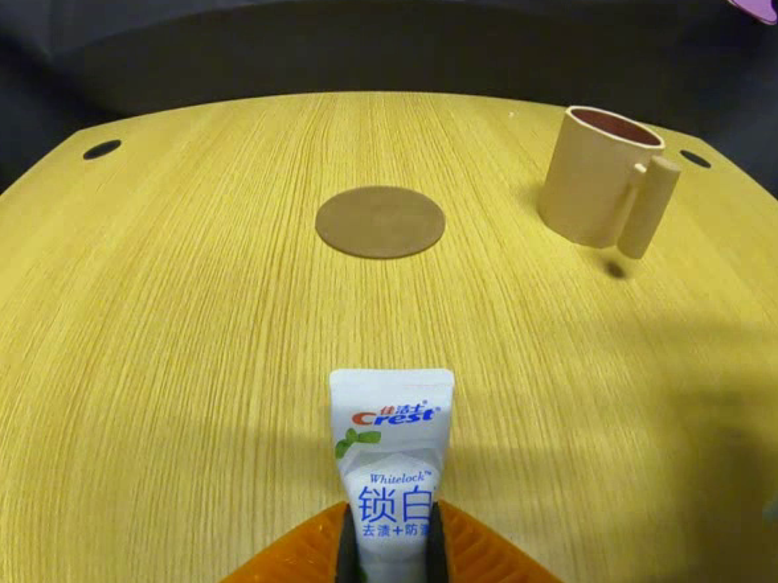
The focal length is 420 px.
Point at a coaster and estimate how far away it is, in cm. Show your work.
Position in the image: (381, 221)
Edges: (315, 222), (445, 222)
Span in pixels = 445 - 315 = 130 px
Actual span ≈ 8.4 cm
Distance from the camera = focal length * actual span / span in pixels = 420 * 8.4 / 130 = 27.1 cm
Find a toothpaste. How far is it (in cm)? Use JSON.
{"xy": [387, 402], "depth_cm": 14.7}
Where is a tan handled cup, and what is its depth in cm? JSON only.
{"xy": [610, 177], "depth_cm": 21.5}
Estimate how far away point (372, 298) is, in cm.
21.8
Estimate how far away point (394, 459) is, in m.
0.136
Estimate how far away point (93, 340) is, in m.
0.189
